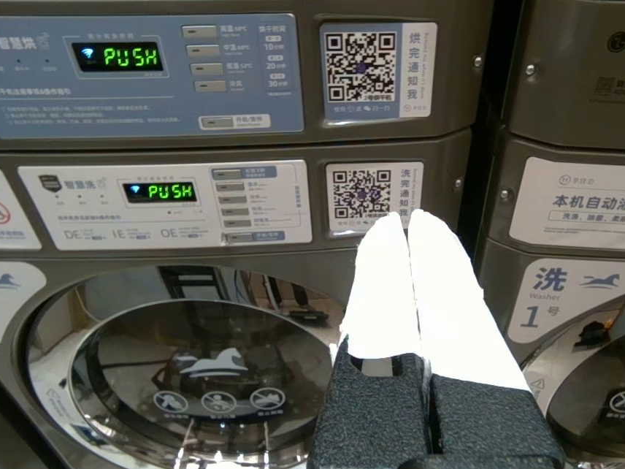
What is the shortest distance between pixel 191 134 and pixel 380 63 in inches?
7.36

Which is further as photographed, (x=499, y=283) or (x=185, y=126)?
(x=499, y=283)

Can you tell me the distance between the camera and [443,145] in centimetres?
47.5

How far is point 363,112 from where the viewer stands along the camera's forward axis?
452 millimetres

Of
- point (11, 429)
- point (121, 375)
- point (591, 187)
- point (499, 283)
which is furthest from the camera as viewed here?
point (11, 429)

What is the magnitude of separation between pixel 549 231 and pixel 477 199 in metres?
0.095

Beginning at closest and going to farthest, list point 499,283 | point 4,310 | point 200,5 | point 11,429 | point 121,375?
point 200,5
point 499,283
point 4,310
point 121,375
point 11,429

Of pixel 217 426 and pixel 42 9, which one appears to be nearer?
pixel 42 9

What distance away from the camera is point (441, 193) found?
0.513m

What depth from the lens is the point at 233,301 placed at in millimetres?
626

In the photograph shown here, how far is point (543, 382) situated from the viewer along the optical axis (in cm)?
66.1

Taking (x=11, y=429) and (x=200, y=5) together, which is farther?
(x=11, y=429)

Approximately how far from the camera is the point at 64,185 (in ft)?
1.677

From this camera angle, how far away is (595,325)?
583 mm

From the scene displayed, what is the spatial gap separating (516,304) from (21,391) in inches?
28.70

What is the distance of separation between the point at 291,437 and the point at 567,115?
0.676 metres

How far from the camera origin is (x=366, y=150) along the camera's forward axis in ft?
1.562

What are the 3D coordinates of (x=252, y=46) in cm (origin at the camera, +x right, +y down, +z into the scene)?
(-4.9, -15.9, 41.5)

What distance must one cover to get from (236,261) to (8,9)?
0.992ft

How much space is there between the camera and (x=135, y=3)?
0.399 meters

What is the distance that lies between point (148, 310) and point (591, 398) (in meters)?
0.664

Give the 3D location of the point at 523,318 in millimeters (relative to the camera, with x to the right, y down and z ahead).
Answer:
(271, 107, 583)

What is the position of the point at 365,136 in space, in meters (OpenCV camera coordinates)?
(0.053, -0.095, 0.465)
